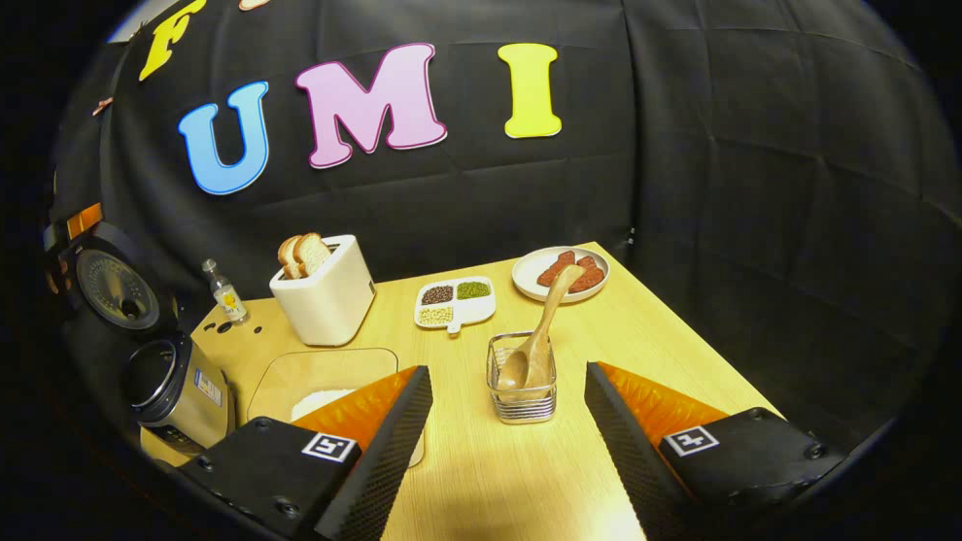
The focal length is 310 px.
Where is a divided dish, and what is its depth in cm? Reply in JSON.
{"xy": [457, 302], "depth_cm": 58.1}
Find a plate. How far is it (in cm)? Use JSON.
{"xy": [528, 276], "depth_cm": 64.8}
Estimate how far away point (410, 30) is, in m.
0.600
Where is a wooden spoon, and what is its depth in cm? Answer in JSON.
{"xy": [538, 333], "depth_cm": 32.8}
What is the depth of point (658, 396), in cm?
9.4
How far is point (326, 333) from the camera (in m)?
0.469
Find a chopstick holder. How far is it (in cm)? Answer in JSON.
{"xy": [522, 382], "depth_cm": 32.3}
